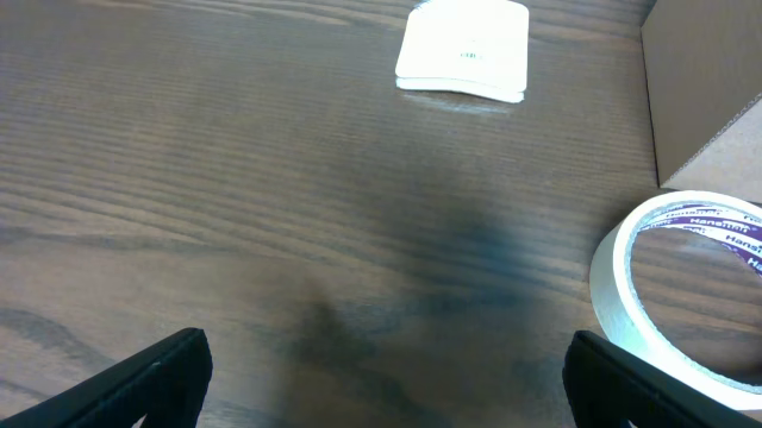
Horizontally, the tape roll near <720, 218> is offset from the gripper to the right.
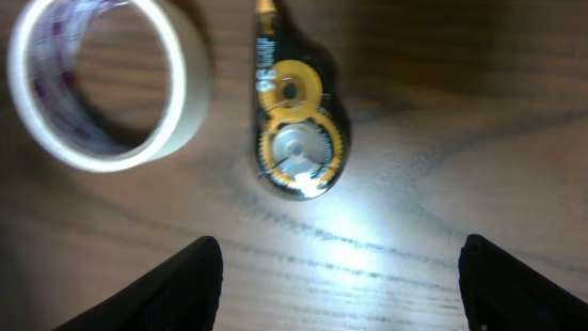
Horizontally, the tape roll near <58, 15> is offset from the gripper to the left.
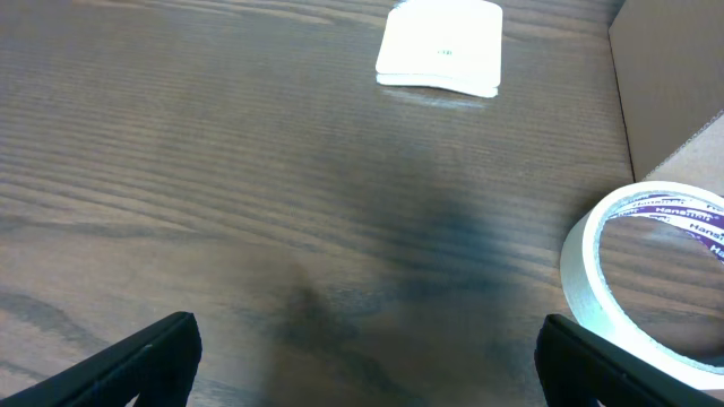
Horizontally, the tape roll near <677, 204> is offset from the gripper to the right.
